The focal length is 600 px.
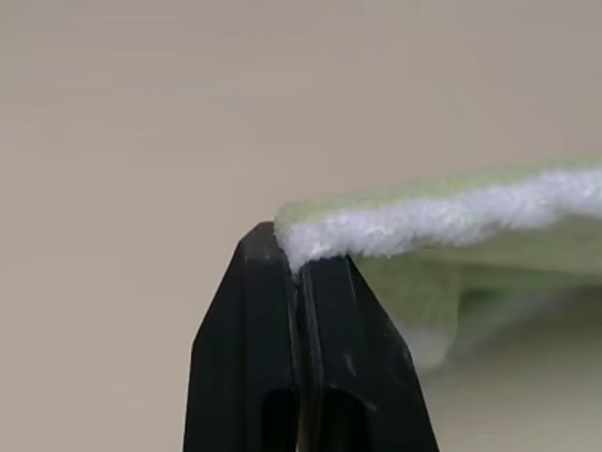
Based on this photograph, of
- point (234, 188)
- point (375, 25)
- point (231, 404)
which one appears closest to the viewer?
point (231, 404)

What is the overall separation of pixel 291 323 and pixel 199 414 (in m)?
0.021

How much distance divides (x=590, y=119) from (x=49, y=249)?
0.272 m

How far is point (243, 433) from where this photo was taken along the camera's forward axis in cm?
7.2

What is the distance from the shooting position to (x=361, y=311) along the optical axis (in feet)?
0.306

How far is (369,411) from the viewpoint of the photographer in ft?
0.250

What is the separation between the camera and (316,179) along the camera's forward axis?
11.58 inches

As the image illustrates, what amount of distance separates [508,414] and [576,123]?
17.3 centimetres

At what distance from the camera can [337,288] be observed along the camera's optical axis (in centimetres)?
9.8

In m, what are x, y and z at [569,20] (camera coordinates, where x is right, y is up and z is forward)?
(0.171, 0.132, 0.395)

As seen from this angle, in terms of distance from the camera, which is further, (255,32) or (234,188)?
(255,32)

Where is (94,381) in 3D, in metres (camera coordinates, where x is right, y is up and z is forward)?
(-0.076, -0.057, 0.216)

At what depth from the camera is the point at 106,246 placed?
0.887ft

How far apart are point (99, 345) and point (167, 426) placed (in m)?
0.048

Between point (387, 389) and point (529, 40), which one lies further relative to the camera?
point (529, 40)

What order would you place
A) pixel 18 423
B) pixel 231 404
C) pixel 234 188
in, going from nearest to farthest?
pixel 231 404, pixel 18 423, pixel 234 188

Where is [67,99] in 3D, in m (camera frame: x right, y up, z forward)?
(-0.156, 0.084, 0.381)

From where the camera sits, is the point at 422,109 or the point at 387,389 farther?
the point at 422,109

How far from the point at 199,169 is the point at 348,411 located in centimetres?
24.3

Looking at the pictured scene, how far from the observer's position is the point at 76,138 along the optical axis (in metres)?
0.342

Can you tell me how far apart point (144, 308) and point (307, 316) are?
0.535 ft

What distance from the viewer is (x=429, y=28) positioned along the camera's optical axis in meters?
0.406

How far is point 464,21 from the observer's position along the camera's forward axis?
408 mm
